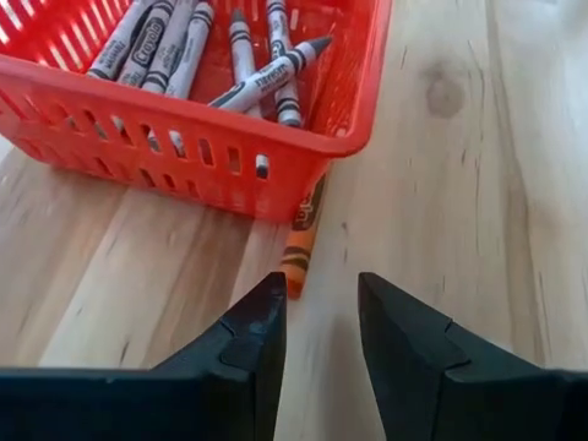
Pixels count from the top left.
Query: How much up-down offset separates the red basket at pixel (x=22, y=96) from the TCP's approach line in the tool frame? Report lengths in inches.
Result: 2.1 in up
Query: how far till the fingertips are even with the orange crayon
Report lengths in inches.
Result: Approximately 0.6 in
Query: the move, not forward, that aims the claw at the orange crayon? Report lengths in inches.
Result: 0.4 in to the left and 0.1 in up
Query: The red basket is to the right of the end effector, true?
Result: No
